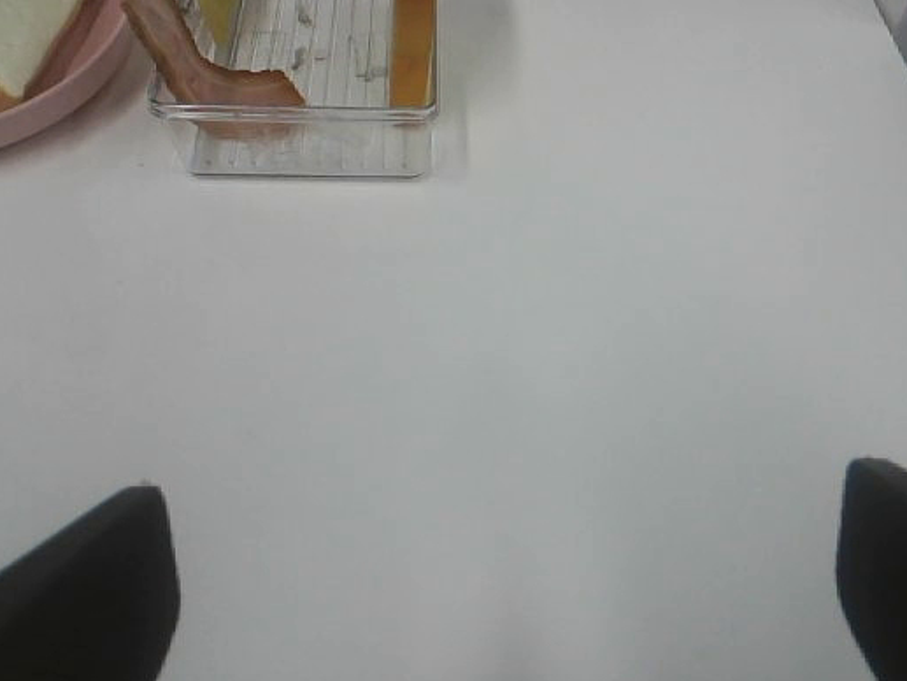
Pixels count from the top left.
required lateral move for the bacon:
left
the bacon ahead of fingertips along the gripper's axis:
34.3 centimeters
